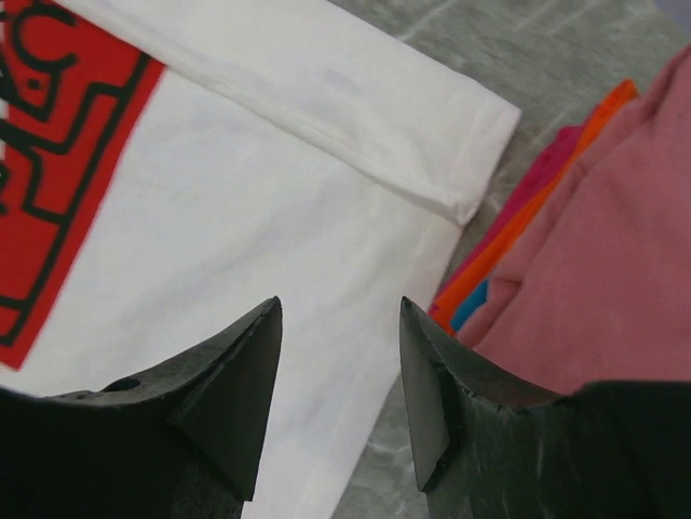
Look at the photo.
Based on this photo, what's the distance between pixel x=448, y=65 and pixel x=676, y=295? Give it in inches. around 7.8 in
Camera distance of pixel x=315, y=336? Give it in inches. around 11.1 in
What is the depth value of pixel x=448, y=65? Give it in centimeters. around 29.1 cm
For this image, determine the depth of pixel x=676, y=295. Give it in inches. around 8.6 in
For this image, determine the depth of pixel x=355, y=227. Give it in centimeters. around 28.3 cm
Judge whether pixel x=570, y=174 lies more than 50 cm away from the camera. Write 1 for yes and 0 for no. 0
